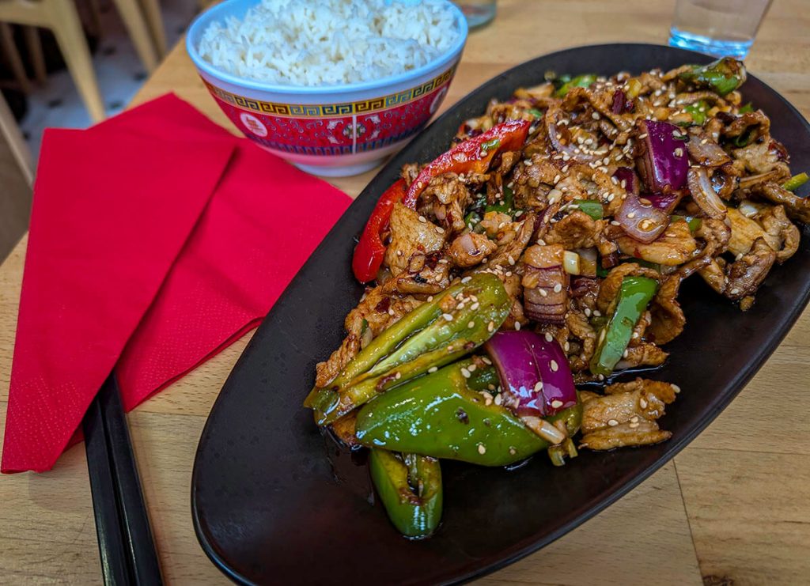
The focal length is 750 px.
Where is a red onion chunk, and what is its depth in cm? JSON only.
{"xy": [532, 372], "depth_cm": 24.5}
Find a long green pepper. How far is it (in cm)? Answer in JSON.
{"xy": [415, 345], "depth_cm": 25.4}
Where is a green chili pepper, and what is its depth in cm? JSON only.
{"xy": [451, 421], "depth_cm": 23.8}
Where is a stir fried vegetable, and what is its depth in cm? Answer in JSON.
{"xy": [408, 490], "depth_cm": 22.9}
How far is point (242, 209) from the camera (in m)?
0.365
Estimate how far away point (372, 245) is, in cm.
29.6
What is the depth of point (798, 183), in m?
0.307
